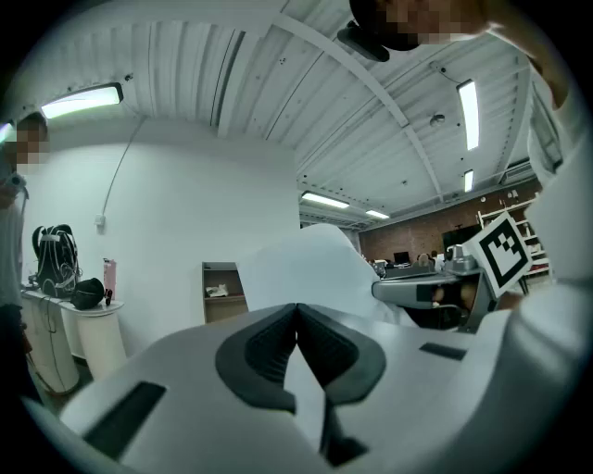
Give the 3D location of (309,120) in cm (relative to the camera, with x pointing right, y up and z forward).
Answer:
(15.3, 141.7, 141.2)

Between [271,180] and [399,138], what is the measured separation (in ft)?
6.488

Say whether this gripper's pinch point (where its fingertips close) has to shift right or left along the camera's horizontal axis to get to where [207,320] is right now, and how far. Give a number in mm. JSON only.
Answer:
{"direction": "left", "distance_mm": 737}

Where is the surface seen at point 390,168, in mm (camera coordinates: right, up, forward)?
(1776, 1302, 2193)

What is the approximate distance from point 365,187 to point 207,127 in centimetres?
311.5

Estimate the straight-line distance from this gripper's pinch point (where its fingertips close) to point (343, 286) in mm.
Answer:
88

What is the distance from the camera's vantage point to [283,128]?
1.501 metres

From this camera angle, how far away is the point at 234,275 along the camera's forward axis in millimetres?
1148

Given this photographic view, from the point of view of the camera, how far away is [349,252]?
0.630 feet

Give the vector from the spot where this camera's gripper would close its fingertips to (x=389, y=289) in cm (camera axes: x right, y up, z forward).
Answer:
(10.5, -1.1, 3.5)

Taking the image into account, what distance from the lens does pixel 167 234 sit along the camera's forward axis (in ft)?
3.034

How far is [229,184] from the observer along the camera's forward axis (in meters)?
1.285

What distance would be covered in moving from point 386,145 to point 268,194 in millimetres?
1951

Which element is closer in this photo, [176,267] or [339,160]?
[176,267]

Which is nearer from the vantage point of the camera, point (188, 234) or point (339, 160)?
point (188, 234)

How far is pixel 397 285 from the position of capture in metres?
0.137

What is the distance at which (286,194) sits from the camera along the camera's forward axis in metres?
1.614

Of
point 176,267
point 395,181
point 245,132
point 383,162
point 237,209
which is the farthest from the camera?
point 395,181

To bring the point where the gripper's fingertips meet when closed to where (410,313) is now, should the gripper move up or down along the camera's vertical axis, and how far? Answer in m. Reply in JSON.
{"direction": "down", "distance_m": 0.045}

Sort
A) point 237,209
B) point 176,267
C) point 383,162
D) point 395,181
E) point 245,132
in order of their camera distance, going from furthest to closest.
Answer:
1. point 395,181
2. point 383,162
3. point 245,132
4. point 237,209
5. point 176,267

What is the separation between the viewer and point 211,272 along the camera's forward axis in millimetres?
1054

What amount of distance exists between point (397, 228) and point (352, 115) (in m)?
4.344

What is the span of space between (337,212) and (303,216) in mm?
1051

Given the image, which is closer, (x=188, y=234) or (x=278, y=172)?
(x=188, y=234)

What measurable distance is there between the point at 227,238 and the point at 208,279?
0.390 metres

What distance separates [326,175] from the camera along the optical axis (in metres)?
2.514

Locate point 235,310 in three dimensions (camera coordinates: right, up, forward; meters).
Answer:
(-0.525, -0.642, 1.074)
